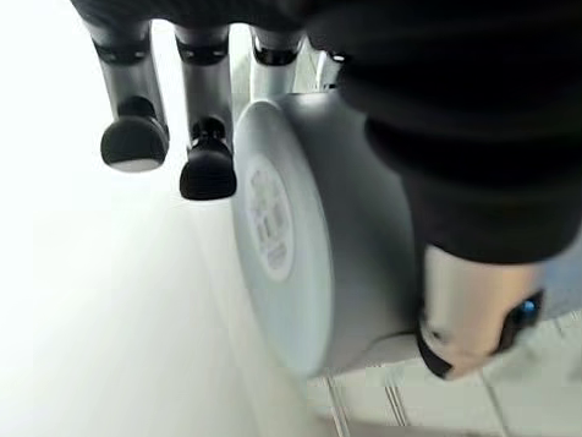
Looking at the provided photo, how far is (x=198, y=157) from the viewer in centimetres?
13.4

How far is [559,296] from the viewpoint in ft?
0.349

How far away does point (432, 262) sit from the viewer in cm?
8.0

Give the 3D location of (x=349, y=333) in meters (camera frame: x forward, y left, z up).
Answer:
(0.102, -0.015, -0.031)

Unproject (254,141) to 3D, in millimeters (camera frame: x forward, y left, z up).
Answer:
(124, 12, 25)

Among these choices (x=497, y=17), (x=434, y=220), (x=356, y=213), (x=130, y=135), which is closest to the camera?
(x=497, y=17)

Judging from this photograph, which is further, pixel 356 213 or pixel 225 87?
pixel 225 87

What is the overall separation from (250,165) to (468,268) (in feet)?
0.261

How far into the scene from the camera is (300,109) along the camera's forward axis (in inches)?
4.09

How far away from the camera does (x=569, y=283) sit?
10.4 centimetres

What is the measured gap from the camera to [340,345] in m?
0.105

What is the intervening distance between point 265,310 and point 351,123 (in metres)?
0.078

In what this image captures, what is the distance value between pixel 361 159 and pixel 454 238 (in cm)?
3.2

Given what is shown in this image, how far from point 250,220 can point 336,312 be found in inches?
2.29

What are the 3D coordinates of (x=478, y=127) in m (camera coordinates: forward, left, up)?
(0.053, -0.026, 0.012)

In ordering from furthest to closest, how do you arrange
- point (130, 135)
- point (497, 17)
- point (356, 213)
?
1. point (130, 135)
2. point (356, 213)
3. point (497, 17)

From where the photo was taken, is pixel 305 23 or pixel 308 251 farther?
pixel 308 251

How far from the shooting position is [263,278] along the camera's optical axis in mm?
139

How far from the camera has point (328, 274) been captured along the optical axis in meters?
0.096

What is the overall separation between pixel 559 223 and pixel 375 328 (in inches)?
2.05

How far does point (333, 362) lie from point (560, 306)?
6.6cm

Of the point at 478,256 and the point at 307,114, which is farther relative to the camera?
the point at 307,114

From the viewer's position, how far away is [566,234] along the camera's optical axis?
6.8cm
